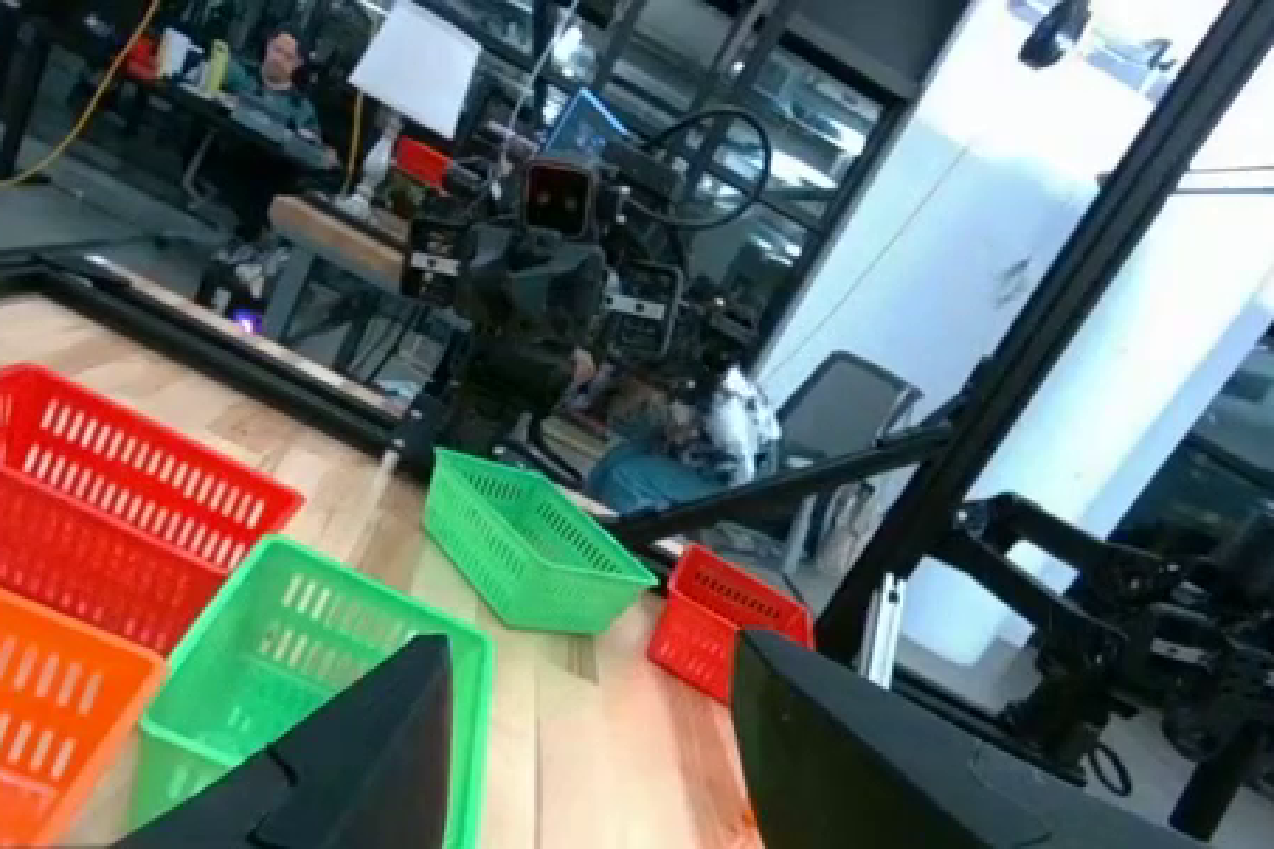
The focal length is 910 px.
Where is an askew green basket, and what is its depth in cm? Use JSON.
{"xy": [558, 577], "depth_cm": 57.5}
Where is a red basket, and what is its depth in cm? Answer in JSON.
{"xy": [32, 439], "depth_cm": 45.3}
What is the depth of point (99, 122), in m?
4.303
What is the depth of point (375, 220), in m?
2.159
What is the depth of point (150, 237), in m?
4.465
